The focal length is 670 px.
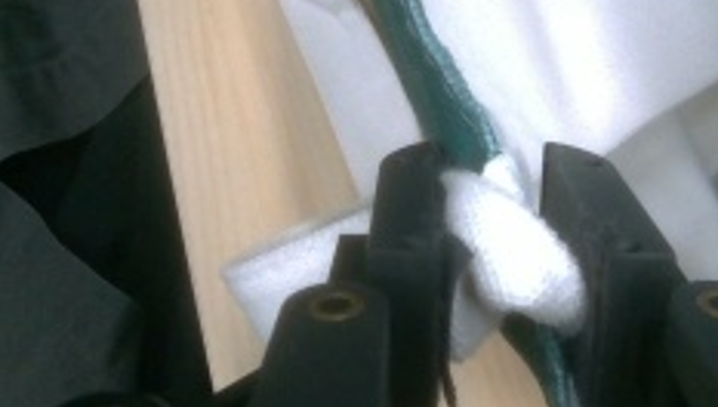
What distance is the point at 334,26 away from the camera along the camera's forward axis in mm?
163

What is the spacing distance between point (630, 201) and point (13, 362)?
243mm

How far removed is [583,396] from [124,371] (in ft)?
0.693

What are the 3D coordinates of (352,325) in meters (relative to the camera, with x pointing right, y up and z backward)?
(0.000, -0.012, -0.069)

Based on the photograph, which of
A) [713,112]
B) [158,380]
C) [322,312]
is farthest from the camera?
[158,380]

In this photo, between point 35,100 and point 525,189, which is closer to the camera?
point 525,189

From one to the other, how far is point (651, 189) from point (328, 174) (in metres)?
0.091

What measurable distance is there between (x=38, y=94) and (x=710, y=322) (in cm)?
27.3

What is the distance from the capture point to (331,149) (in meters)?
0.195

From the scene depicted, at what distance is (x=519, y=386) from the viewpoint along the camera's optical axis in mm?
182

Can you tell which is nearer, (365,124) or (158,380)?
(365,124)

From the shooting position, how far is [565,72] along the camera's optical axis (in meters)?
0.123

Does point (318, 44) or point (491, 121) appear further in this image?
point (318, 44)

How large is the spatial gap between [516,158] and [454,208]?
0.068 ft

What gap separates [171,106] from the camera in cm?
20.2

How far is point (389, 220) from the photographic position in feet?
0.273

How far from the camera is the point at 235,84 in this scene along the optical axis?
0.659 feet

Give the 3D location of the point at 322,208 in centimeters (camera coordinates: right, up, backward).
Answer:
(-1.0, -0.1, -19.3)

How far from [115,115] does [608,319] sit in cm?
24.7

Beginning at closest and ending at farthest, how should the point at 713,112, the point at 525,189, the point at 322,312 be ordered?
the point at 322,312 → the point at 525,189 → the point at 713,112

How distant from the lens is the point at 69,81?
281mm

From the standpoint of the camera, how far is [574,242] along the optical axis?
0.084 meters

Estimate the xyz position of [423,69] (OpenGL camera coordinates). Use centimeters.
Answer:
(1.1, 2.3, -11.2)
